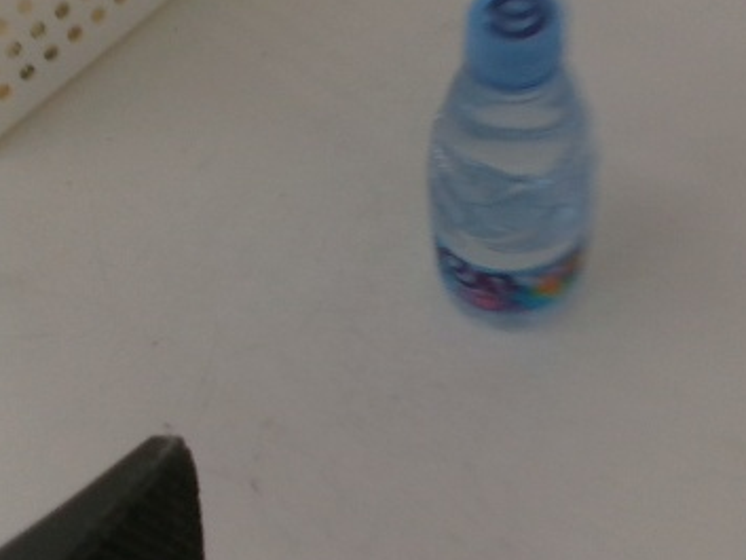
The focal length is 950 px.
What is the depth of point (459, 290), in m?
0.389
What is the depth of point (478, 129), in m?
0.307
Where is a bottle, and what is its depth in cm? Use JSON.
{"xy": [510, 151], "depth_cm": 30.7}
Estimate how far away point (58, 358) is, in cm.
43.1
